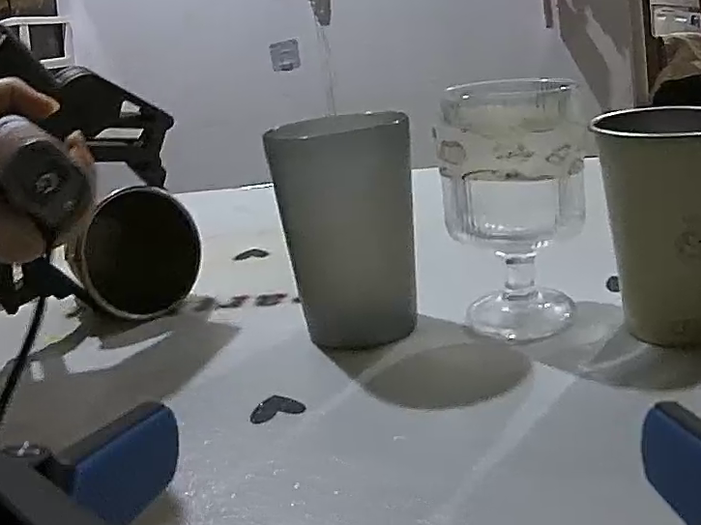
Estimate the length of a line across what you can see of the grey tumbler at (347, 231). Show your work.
True size ~ 6.3 cm
Edge pixels: (285, 237), (412, 226)
Size in pixels = sqrt((412 - 285)**2 + (237 - 226)**2) = 127 px
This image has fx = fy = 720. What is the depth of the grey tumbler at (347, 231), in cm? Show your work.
Depth = focal length * true size / size in pixels = 720 * 6.3 / 127 = 35.7 cm
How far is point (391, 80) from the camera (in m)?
1.335
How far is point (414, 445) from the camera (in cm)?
27.2
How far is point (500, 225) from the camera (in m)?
0.340
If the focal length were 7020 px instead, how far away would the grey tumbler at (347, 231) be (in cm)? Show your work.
Depth = focal length * true size / size in pixels = 7020 * 6.3 / 127 = 348.2 cm
